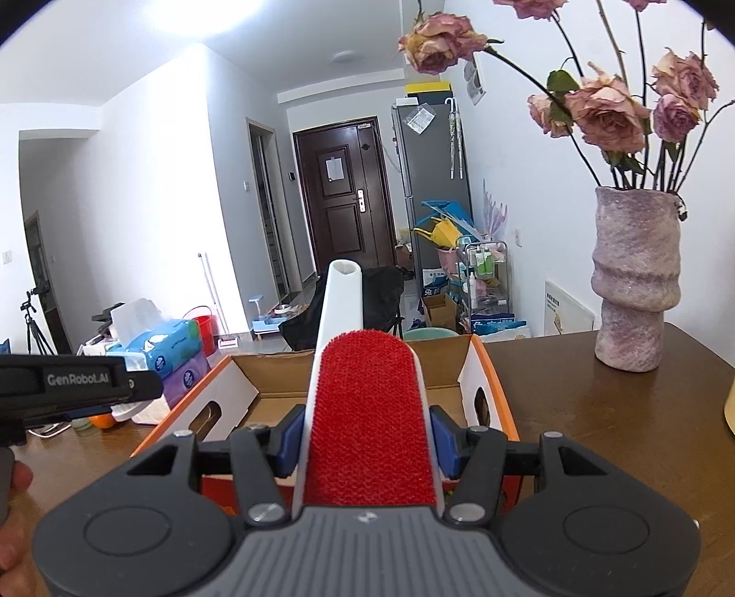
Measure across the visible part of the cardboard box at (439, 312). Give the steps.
Physical span: about 20.7 cm
Edges: (425, 312), (456, 312)
Span in pixels = 456 - 425 = 31 px
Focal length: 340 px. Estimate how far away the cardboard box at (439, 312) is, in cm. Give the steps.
Distance from the camera = focal length * physical span / span in pixels = 340 * 20.7 / 31 = 227.0 cm
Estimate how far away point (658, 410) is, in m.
0.28
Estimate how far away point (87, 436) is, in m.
0.40
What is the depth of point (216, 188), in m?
2.38
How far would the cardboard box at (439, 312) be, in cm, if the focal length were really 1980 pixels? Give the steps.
Distance from the camera = focal length * physical span / span in pixels = 1980 * 20.7 / 31 = 1322.1 cm
